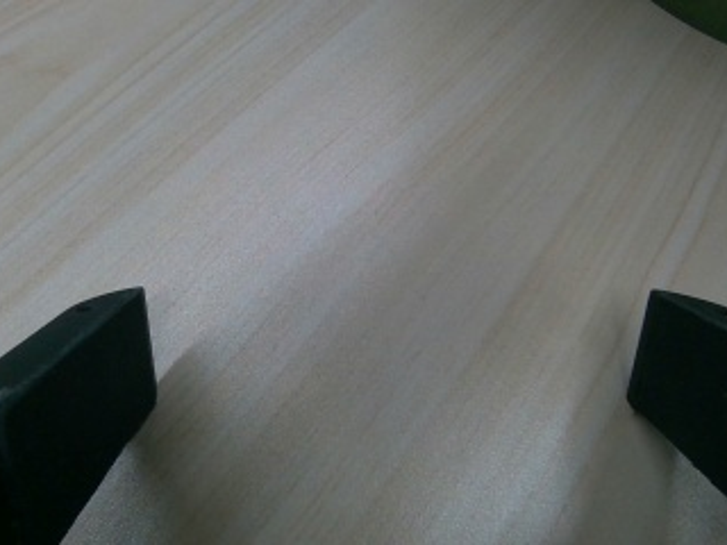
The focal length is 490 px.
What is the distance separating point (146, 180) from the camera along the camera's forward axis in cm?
12.3

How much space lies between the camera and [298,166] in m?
0.126

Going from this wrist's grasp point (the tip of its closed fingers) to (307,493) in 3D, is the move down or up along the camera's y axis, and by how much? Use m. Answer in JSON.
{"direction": "down", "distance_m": 0.035}

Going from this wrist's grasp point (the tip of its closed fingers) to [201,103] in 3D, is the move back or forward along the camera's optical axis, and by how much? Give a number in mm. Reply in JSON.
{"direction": "forward", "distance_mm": 22}

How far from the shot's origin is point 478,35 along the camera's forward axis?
151 millimetres

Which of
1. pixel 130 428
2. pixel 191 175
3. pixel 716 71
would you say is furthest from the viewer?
pixel 716 71

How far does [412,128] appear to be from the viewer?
13.3 centimetres

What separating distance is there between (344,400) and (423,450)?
0.018 m

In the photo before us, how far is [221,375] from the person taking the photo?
10.1cm

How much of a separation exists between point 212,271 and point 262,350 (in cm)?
2.3

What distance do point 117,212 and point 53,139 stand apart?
0.105ft

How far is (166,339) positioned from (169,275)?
1.5 cm

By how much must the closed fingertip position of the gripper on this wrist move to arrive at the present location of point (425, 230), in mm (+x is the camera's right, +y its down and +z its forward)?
(8, -17, 6)

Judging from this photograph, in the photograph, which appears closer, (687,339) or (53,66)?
(687,339)

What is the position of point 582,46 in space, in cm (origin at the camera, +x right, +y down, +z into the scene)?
(6.6, -6.8, 15.0)

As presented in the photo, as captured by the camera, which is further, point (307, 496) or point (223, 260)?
point (223, 260)

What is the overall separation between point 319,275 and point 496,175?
53mm

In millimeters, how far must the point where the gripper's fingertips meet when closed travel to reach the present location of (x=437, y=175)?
36

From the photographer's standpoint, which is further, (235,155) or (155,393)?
(235,155)

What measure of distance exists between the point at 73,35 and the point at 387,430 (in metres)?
0.148

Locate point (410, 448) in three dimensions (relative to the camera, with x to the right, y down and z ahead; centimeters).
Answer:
(0.9, 3.4, 9.6)

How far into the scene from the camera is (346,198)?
0.122m

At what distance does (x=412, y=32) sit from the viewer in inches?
5.93

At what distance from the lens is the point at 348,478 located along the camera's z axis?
0.093 m

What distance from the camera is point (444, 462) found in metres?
0.095

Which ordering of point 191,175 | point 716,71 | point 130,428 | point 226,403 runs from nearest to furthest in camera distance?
point 130,428
point 226,403
point 191,175
point 716,71

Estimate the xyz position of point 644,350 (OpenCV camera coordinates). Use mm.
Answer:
(48, 14, 86)
